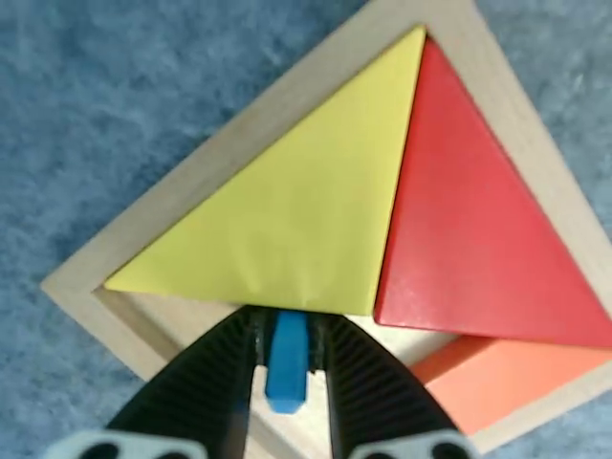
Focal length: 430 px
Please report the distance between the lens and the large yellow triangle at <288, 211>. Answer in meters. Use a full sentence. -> The range from the camera to the large yellow triangle at <288, 211> is 0.104m.
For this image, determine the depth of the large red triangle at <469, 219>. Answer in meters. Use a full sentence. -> The distance between the lens and the large red triangle at <469, 219> is 0.102m.
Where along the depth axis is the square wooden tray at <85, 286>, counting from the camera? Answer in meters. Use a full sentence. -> The distance between the camera and the square wooden tray at <85, 286> comes out to 0.113m.
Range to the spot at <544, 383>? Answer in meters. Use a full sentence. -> The camera is separated from the spot at <544, 383> by 0.119m.
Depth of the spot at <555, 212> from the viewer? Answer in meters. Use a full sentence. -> The spot at <555, 212> sits 0.101m from the camera.
